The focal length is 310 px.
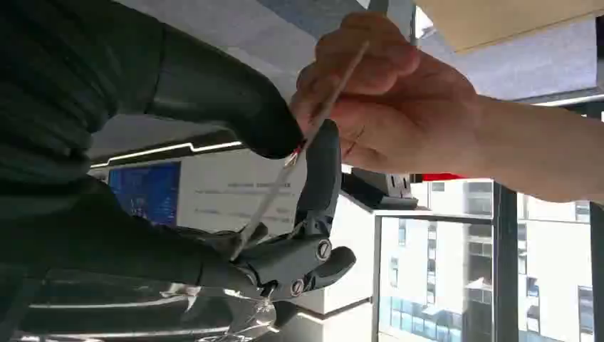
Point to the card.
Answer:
(299, 152)

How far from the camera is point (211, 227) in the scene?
4.68 m

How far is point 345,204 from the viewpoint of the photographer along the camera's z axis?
3511 millimetres
